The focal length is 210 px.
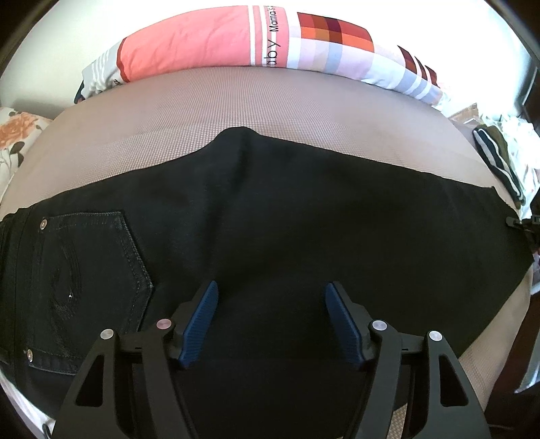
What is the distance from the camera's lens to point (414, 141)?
0.26 metres

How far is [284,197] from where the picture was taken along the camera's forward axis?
0.15 m

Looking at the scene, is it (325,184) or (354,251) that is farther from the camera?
(325,184)

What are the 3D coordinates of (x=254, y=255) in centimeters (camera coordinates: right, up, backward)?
(-0.9, -1.6, -12.6)

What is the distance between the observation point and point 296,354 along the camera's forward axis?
99 millimetres

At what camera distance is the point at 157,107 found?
23.2cm

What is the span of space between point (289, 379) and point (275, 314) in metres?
0.04

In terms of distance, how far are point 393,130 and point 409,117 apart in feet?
0.44

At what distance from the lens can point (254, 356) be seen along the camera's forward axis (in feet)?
0.32

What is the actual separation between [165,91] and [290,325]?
375 millimetres

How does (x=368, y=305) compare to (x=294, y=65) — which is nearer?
(x=368, y=305)

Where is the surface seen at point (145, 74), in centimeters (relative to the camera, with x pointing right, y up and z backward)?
(-27.1, 33.5, -29.6)

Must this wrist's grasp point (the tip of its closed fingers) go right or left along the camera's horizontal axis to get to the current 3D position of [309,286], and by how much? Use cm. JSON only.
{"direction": "right", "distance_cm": 2.4}

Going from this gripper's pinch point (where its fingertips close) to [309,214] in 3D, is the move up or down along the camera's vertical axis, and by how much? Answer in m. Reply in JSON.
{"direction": "up", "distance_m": 0.045}

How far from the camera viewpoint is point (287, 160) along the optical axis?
0.17 metres

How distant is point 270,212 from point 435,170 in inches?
10.72

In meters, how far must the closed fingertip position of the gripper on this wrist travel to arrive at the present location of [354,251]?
0.06

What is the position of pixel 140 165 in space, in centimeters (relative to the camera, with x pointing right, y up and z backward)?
(-13.0, 6.3, -17.2)

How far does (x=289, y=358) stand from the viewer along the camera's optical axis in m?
0.10

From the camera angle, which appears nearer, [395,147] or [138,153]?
[138,153]

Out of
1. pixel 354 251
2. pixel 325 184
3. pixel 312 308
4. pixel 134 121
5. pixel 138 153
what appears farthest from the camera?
pixel 134 121

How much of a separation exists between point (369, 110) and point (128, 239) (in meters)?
0.38

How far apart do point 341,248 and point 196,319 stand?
0.330ft

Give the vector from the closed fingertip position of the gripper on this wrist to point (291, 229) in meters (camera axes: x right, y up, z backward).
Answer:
(0.014, 0.034, -0.007)

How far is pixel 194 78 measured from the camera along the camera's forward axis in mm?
289

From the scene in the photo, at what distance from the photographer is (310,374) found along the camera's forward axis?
0.304 ft

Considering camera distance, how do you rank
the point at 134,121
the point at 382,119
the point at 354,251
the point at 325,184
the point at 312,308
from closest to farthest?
1. the point at 312,308
2. the point at 354,251
3. the point at 325,184
4. the point at 134,121
5. the point at 382,119
